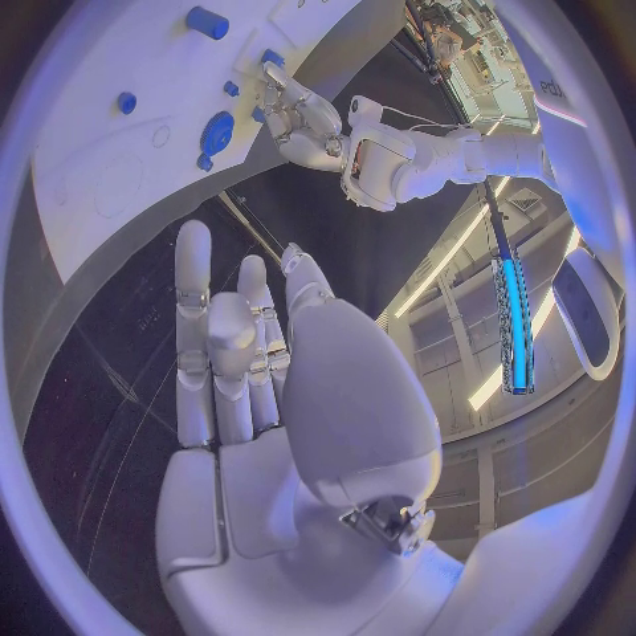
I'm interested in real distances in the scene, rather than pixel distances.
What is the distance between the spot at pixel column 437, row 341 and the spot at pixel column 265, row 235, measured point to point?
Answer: Roughly 284.8 cm
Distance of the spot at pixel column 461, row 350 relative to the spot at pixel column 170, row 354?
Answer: Roughly 270.9 cm
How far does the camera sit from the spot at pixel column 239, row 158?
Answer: Roughly 31.9 cm
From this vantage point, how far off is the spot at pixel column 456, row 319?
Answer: Roughly 195.6 cm
